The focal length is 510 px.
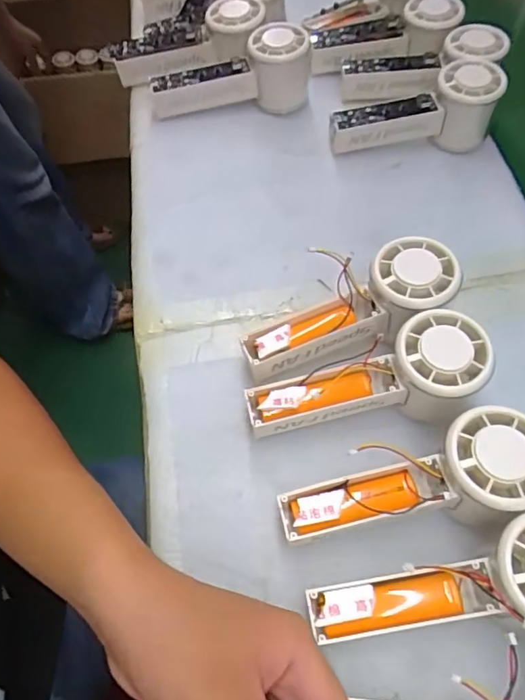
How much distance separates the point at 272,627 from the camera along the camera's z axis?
0.237 meters

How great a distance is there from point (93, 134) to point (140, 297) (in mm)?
937

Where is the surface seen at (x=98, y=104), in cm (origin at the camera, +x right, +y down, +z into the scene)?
(-35.4, -52.9, 110.7)

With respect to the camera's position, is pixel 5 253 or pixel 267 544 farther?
pixel 5 253

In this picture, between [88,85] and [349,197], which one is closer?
[349,197]

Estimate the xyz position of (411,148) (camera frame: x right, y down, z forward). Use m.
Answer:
(0.141, -0.190, 0.484)

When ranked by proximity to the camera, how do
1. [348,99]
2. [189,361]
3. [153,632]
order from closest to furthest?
[153,632]
[189,361]
[348,99]

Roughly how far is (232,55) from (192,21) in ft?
0.243

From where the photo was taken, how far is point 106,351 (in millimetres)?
1206

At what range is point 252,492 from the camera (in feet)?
1.051

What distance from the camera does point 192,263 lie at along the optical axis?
40.4 centimetres

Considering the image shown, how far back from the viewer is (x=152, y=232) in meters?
0.426

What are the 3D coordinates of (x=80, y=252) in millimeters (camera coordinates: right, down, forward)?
(-370, -197, 1041)

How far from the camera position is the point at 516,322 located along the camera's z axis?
39.7 centimetres

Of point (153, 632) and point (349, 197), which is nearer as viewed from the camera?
point (153, 632)

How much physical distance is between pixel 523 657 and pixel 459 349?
0.170 metres

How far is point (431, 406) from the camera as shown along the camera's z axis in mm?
347

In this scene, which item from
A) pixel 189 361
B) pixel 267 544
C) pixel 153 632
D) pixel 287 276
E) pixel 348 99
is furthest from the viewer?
pixel 348 99

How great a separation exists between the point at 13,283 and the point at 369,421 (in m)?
0.957

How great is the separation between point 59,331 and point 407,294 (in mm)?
1012

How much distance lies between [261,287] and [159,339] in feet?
0.291

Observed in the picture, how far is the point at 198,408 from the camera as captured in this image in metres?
0.347

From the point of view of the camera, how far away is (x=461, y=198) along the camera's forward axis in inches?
18.61
